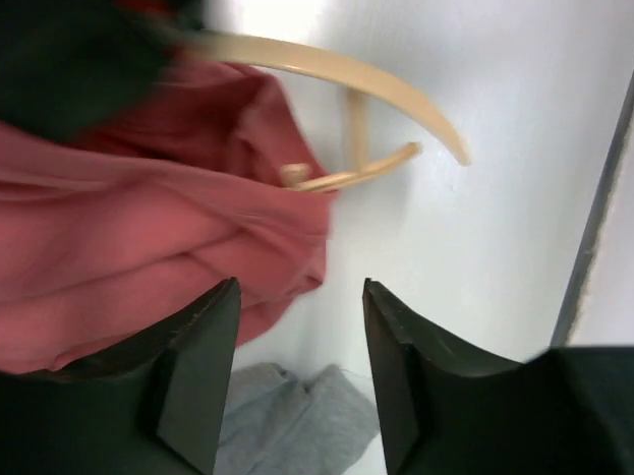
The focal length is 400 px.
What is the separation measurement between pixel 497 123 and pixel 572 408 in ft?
1.035

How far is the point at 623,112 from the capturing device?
320mm

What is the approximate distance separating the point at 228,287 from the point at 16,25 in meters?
0.096

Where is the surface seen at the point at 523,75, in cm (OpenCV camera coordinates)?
(16.0, -12.5, 30.6)

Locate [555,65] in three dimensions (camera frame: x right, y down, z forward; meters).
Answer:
(0.186, -0.134, 0.308)

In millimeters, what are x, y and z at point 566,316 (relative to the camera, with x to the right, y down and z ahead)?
(212, 68, 335)

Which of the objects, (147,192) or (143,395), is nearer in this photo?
(143,395)

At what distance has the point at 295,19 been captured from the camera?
28.0cm

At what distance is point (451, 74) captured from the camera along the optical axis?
0.298 metres

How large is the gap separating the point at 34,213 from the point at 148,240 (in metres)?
0.068

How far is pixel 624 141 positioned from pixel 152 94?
0.363 m

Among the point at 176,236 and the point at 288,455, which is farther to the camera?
the point at 288,455

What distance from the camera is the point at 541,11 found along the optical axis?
30.1 cm

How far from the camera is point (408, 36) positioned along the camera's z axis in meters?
0.291

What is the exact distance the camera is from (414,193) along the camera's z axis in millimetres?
306

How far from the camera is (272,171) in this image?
0.795 ft

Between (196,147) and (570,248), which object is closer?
(196,147)

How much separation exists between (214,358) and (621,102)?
37.1 centimetres

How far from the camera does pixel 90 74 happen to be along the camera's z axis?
0.384ft

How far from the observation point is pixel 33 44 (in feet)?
0.365

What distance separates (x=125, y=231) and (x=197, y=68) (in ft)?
0.348

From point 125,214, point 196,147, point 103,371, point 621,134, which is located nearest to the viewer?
point 103,371

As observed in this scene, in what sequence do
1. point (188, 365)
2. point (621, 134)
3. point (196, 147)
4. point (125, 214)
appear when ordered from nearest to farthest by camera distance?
point (188, 365) < point (125, 214) < point (196, 147) < point (621, 134)
